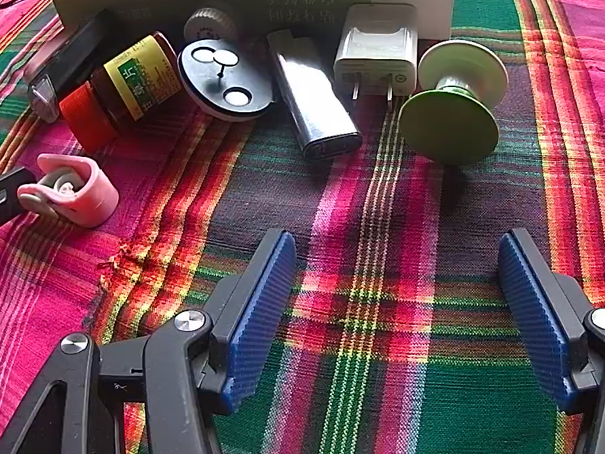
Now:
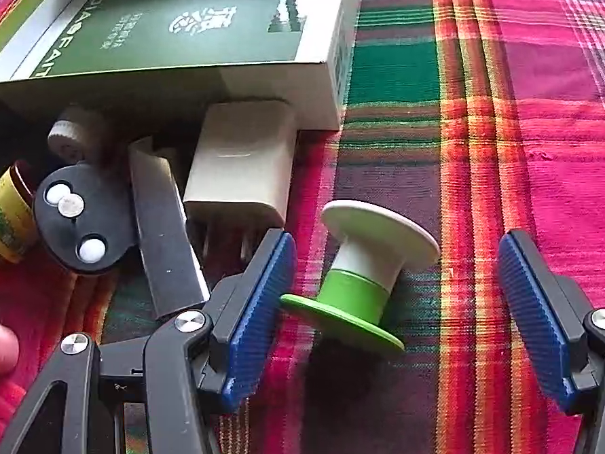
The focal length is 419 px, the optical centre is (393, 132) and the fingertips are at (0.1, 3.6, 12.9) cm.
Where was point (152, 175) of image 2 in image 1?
[294, 52]
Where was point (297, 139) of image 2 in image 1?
[417, 40]
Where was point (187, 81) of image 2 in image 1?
out of view
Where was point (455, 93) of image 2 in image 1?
[532, 26]
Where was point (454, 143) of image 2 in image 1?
[536, 54]
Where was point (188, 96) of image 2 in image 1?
[324, 3]
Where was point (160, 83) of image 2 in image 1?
out of view
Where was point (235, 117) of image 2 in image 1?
[375, 12]
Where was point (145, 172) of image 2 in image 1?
[289, 48]
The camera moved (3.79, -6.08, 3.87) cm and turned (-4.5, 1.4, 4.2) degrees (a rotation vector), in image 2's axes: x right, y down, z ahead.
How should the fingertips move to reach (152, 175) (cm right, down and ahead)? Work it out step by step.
Same point in image 1: (294, 52)
Lens distortion: large, but it mostly cancels out here
Corrected for the turn = (294, 52) rotated by (4.5, -1.4, -4.2) degrees = (274, 25)
Disparity in y = 25 - 175 = -150 px
Pixels from centre = 25 - 132 = -107 px
Depth = (focal length × move down - pixels from centre × move ahead) / disparity = (419 × (-6.08) - (-107) × 3.87) / (-150) = (-2547.52 - (-414.09)) / (-150) = -2133.43 / (-150) = 14.2 cm
Right of the camera ≈ -9.3 cm
Down from the camera ≈ 1.7 cm
From the fingertips = (right, down, depth) - fingertips = (-9.3, 1.7, 14.2) - (0.1, 3.6, 12.9) = (-9.4, -1.9, 1.3) cm
Between the fingers? no
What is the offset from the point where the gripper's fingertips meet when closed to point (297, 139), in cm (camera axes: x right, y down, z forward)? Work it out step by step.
Same point in image 1: (417, 40)
Lens distortion: small
Corrected for the turn = (417, 40) rotated by (4.5, -1.4, -4.2) degrees = (399, 4)
Disparity in y = 4 - 139 = -135 px
Pixels from centre = 4 - 132 = -128 px
Depth = (focal length × move down - pixels from centre × move ahead) / disparity = (419 × (-6.08) - (-128) × 3.87) / (-135) = (-2547.52 - (-495.36)) / (-135) = -2052.16 / (-135) = 15.2 cm
Right of the camera = (x - centre x) × depth / focal length = (297 - 393) × 15.2 / 419 = -3.5 cm
Down from the camera = (y - centre y) × depth / focal length = (139 - 132) × 15.2 / 419 = 0.3 cm
From the fingertips = (right, down, depth) - fingertips = (-3.5, 0.3, 15.2) - (0.1, 3.6, 12.9) = (-3.6, -3.3, 2.3) cm
Between the fingers? no
